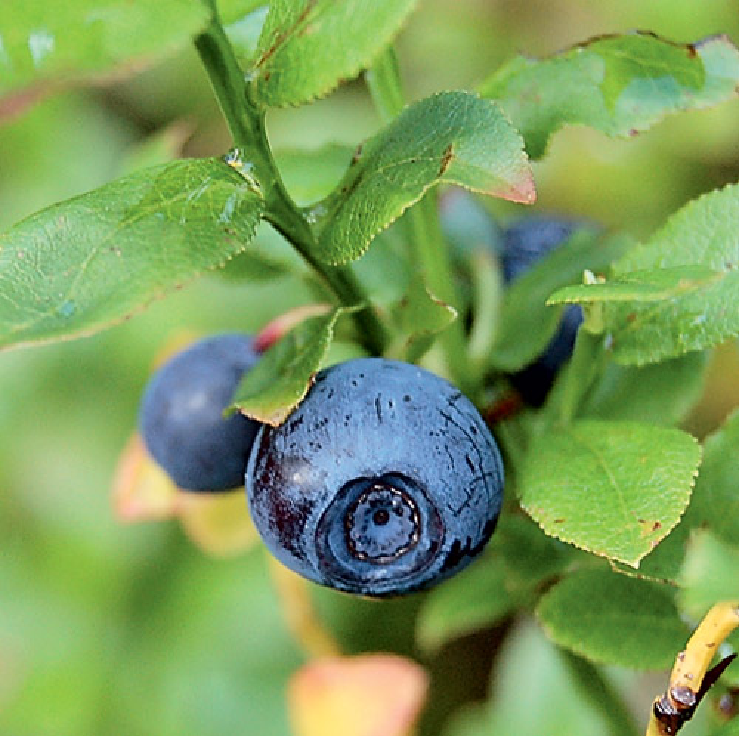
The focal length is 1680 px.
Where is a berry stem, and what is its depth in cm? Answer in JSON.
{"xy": [424, 231], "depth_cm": 6.3}
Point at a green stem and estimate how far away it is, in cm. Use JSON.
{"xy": [272, 181], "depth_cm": 5.5}
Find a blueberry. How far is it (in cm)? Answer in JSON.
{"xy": [377, 479], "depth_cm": 5.4}
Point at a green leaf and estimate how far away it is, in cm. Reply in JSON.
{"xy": [420, 166], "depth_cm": 5.3}
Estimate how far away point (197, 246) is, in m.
0.051
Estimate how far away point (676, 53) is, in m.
0.060
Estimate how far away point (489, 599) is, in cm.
7.1
